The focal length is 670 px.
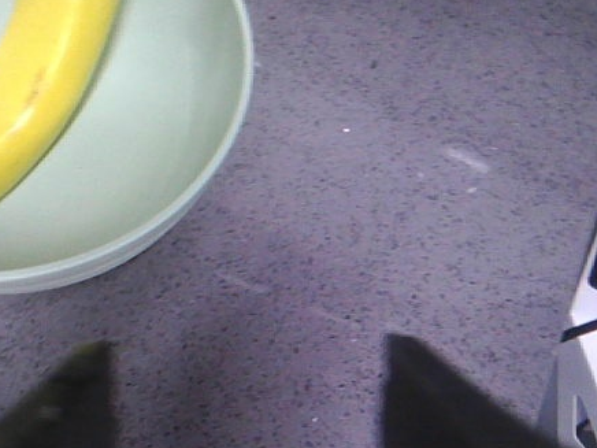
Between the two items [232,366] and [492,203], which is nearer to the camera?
[232,366]

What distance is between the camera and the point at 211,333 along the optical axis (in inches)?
12.52

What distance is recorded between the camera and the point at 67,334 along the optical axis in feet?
1.00

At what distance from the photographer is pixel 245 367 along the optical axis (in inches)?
12.39

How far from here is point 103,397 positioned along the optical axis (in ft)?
0.33

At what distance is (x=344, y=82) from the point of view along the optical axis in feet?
1.29

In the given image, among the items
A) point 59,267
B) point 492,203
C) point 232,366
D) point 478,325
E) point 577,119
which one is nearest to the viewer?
point 59,267

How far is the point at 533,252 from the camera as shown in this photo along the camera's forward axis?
0.37 m

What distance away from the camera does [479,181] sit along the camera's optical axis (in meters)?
0.38

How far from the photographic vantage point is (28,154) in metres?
0.29

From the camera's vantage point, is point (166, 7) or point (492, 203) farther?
point (492, 203)

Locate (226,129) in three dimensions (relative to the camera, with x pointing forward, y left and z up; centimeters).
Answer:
(26.2, 2.8, 3.7)

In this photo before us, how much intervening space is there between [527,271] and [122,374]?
0.702ft

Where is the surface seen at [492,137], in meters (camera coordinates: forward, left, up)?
(0.397, -0.110, 0.049)

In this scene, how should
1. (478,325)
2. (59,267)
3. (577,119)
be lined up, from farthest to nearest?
(577,119) → (478,325) → (59,267)

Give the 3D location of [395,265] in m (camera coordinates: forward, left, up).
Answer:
(0.353, -0.049, -0.021)

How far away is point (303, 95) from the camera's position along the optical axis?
1.265 feet

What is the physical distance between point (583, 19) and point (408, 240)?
0.20 meters

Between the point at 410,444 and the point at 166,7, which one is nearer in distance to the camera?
the point at 410,444

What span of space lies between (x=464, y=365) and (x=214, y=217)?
14.4 cm

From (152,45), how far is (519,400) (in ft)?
0.81

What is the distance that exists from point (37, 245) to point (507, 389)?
0.23 meters

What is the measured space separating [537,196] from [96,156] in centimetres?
23.9
